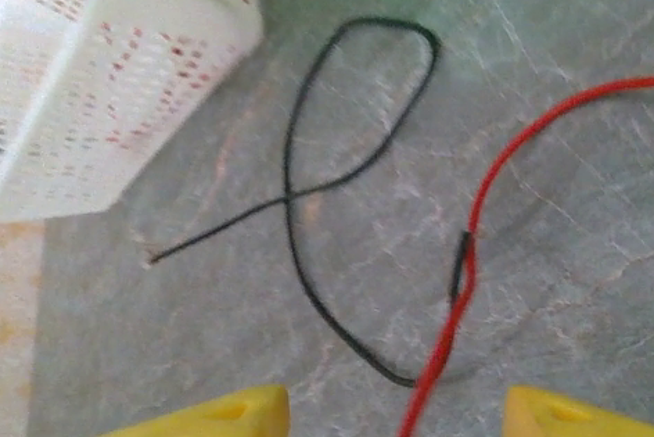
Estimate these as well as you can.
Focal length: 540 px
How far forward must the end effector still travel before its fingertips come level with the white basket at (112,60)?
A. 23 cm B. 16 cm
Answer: A
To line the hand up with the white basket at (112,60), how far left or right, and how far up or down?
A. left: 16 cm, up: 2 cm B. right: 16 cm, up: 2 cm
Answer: A
